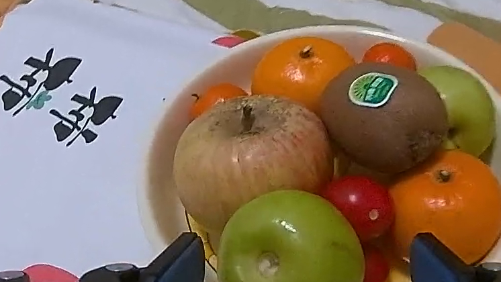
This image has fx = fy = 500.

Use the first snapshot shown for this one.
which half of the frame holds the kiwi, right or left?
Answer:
right
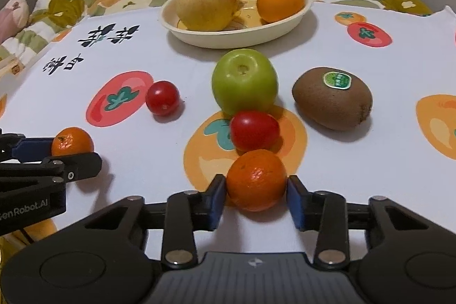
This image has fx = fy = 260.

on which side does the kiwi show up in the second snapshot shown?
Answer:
right
